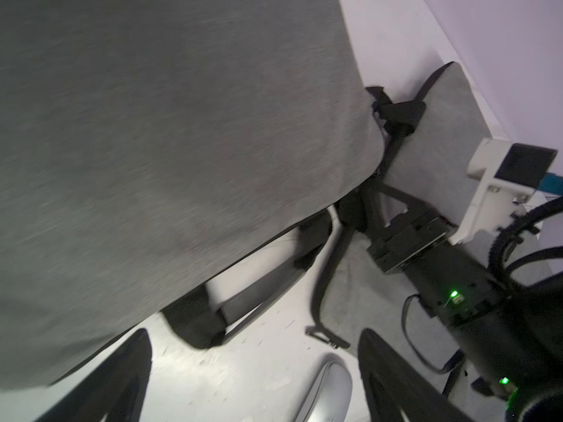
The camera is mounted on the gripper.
Operator: If I'm looking through this camera, how far away is the silver mouse @ (328, 391) (centimetres)?
Robot: 29.4
Operator: which is deeper the spot at (305, 247) or the spot at (387, 295)
Robot: spot at (387, 295)
Operator: The spot at (537, 341): less than 8.7 centimeters from camera? (Y/N)
Robot: N.
Operator: Between the spot at (24, 297) and the silver mouse @ (328, 391), what's the distance (centimetres)?
Robot: 30.8
Operator: Between the spot at (144, 383) and the spot at (6, 405), which is at greater depth?
Robot: spot at (6, 405)
